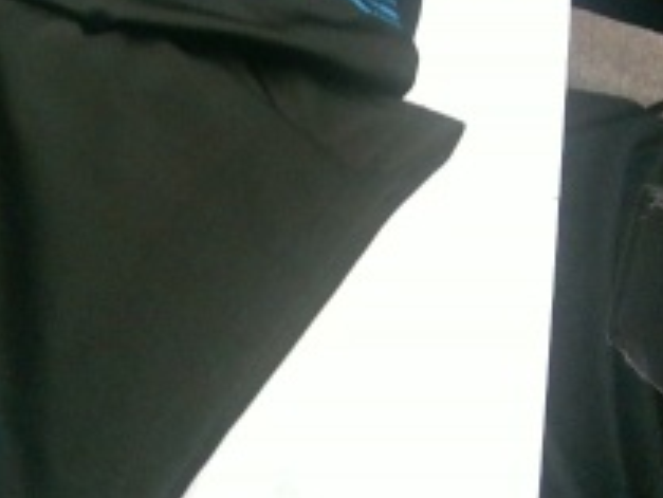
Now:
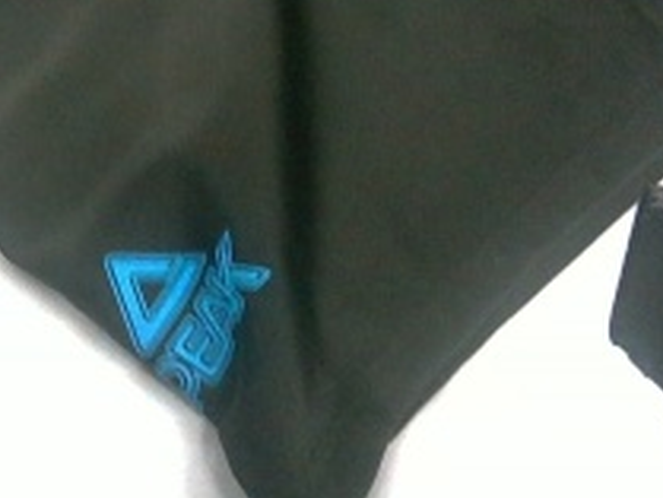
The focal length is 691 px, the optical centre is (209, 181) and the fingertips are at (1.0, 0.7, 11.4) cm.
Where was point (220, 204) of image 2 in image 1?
out of view
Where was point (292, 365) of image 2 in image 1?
out of view
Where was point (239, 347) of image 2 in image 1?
out of view
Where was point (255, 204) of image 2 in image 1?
out of view
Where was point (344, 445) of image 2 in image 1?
out of view
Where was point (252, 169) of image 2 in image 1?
out of view
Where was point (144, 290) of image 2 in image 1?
out of view
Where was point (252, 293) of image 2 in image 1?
out of view
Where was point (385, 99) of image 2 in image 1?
[102, 243]
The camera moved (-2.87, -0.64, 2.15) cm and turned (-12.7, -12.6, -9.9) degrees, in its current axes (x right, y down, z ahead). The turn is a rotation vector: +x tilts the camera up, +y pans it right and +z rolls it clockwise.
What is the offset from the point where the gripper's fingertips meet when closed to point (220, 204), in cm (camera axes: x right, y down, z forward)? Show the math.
Same point in image 1: out of view, so can't triangulate
Estimated depth: about 14.1 cm
Right of the camera = (x - centre x) * depth / focal length = (220 - 209) * 14.1 / 691 = 0.2 cm
Down from the camera = (y - centre y) * depth / focal length = (204 - 181) * 14.1 / 691 = 0.5 cm
From the fingertips = (right, down, depth) - fingertips = (0.2, 0.5, 14.1) - (1.0, 0.7, 11.4) = (-0.8, -0.2, 2.7) cm
Between the fingers? no
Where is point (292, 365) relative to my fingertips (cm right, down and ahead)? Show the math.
Same point in image 1: out of view, so can't triangulate
Estimated depth: about 12.4 cm
Right of the camera = (x - centre x) * depth / focal length = (292 - 209) * 12.4 / 691 = 1.5 cm
Down from the camera = (y - centre y) * depth / focal length = (365 - 181) * 12.4 / 691 = 3.3 cm
From the fingertips = (right, down, depth) - fingertips = (1.5, 3.3, 12.4) - (1.0, 0.7, 11.4) = (0.5, 2.6, 1.0) cm
Between the fingers? no
